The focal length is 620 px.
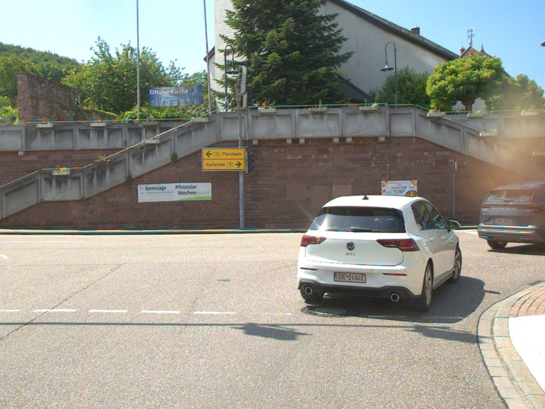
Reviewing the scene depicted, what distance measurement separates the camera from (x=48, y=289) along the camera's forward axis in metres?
9.85

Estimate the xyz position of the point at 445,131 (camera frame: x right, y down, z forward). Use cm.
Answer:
(820, -331, 2959)

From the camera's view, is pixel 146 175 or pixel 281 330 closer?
pixel 281 330

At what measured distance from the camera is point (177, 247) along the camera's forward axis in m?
17.3

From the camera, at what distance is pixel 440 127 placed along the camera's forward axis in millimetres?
29616

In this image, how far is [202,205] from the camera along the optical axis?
2947 cm

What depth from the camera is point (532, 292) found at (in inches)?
348

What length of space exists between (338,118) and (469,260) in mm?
16726

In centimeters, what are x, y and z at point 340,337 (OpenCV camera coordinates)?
(74, 139, 685)

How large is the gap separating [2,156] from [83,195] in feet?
19.8

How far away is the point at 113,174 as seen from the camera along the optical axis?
29.2 m

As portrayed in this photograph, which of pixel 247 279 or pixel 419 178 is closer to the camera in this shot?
pixel 247 279

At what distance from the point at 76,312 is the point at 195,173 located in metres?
21.6

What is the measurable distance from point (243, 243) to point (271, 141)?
40.8 ft

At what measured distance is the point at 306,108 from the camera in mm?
34777

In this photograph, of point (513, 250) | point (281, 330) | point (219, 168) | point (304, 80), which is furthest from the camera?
point (304, 80)

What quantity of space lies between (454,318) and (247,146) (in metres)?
21.8

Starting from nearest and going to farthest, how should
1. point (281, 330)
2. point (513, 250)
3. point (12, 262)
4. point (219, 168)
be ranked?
point (281, 330), point (12, 262), point (513, 250), point (219, 168)

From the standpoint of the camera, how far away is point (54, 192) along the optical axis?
95.7ft

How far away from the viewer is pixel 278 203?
2955 cm

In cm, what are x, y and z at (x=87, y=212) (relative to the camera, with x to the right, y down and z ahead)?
(-880, 37, 2942)

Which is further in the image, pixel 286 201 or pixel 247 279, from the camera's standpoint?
pixel 286 201

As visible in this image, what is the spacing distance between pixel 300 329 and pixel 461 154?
80.0 ft
